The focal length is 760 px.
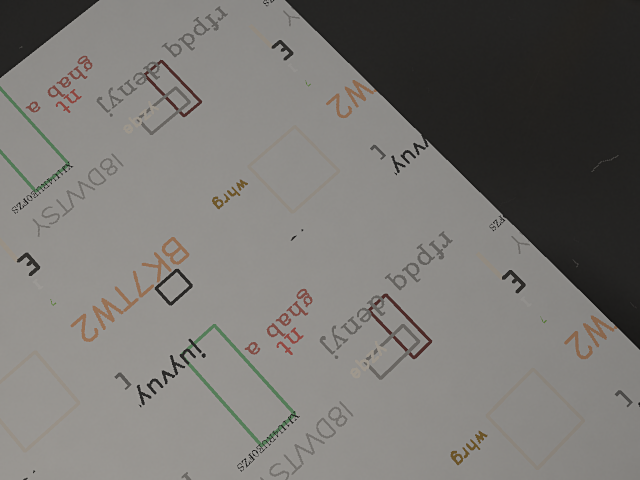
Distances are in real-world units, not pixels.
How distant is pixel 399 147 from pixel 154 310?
0.118m

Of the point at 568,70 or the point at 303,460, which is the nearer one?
the point at 303,460

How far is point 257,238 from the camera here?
0.303 meters

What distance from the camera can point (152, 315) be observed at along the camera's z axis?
295 mm

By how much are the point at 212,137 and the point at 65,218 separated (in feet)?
0.220

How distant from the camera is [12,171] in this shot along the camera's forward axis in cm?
30.7

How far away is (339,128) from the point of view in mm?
314

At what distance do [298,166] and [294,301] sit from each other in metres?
0.055

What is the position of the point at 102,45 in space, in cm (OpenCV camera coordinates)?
(-9.2, -8.2, 32.0)

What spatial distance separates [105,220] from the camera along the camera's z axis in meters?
0.303

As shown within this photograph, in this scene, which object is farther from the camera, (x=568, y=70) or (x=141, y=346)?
(x=568, y=70)

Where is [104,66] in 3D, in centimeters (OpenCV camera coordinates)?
(-9.0, -7.3, 31.8)

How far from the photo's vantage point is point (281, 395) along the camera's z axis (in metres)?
0.289

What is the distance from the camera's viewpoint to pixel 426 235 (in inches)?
11.97

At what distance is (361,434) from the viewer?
0.939 ft

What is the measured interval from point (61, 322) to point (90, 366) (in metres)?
0.021

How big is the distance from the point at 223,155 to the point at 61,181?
6.6 cm

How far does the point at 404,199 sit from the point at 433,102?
4.4cm

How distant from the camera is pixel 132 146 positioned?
0.311m

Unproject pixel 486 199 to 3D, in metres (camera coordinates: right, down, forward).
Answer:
(0.067, -0.016, 0.308)
